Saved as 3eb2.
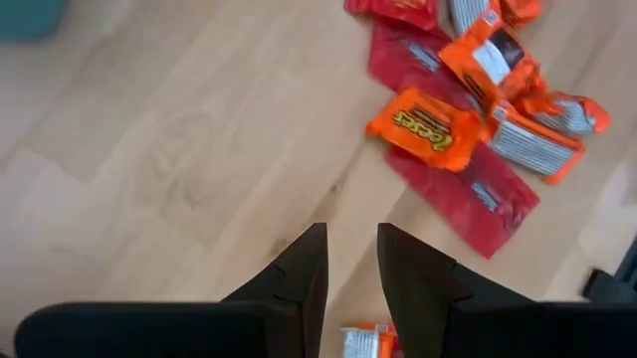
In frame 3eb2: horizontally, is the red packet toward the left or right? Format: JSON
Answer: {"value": "right"}
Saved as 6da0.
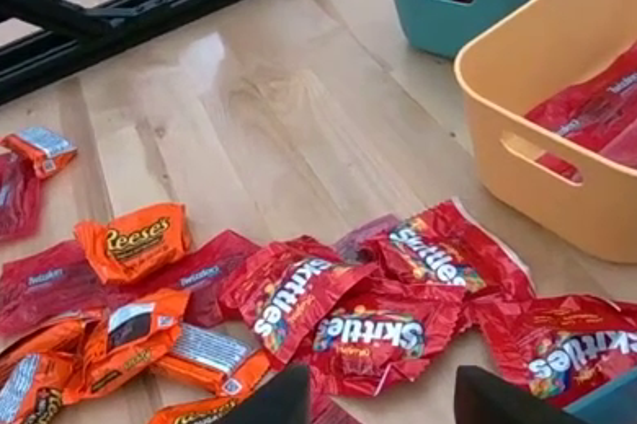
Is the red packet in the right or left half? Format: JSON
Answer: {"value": "left"}
